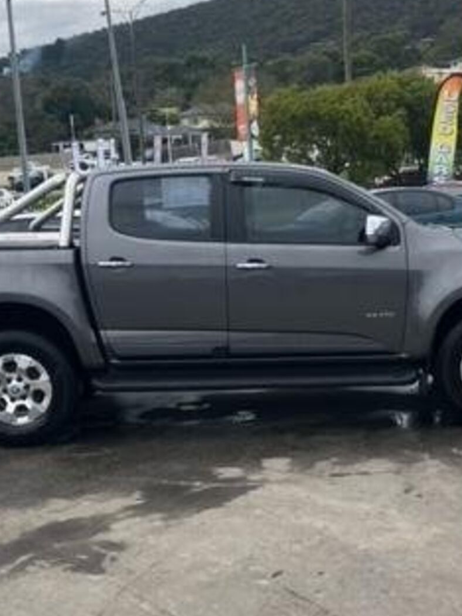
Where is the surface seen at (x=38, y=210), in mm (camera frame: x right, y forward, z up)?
(-1470, 9709, 742)

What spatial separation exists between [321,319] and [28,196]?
2392mm

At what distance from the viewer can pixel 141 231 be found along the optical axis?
8458 millimetres

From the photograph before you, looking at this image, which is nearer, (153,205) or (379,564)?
(379,564)

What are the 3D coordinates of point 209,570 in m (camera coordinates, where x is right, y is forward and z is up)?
(-0.10, 5.75, -1.20)

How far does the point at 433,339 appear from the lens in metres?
8.34

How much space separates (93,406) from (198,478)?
8.55ft

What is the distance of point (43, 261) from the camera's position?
8420mm

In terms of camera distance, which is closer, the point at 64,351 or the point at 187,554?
the point at 187,554

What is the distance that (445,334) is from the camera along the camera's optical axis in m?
8.39

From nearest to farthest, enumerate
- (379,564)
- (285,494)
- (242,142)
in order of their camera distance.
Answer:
1. (379,564)
2. (285,494)
3. (242,142)

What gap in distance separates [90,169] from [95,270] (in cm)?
104

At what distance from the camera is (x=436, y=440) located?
8117 mm

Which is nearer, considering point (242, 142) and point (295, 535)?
point (295, 535)

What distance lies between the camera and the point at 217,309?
8.32m

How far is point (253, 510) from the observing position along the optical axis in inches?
264

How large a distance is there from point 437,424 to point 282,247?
63.9 inches

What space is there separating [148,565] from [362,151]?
121 feet

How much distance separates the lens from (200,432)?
877cm

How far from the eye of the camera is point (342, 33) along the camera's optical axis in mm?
77453

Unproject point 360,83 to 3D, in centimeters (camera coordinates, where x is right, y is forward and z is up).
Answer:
(462, 4541, 798)

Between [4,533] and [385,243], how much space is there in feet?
10.5

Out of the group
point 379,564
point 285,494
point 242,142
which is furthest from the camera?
point 242,142
